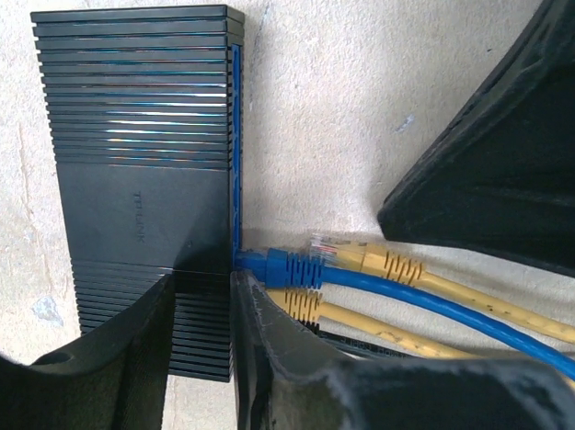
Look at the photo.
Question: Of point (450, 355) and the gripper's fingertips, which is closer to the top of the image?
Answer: the gripper's fingertips

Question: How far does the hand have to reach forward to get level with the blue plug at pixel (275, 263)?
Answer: about 0.005 metres

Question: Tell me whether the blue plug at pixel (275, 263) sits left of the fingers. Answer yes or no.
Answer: no

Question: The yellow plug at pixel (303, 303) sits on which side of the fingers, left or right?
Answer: right

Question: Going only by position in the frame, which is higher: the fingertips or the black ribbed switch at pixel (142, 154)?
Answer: the black ribbed switch at pixel (142, 154)

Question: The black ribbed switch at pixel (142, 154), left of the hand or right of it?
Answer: left

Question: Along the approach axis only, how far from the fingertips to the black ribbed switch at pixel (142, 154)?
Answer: about 0.024 metres

